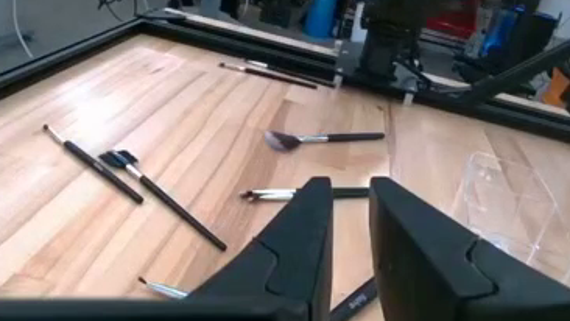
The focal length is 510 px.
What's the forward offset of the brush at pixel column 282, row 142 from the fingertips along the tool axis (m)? 0.400
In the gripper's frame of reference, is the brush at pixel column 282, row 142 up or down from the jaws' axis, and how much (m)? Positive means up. -0.156
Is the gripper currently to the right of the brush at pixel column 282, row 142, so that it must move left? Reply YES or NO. YES
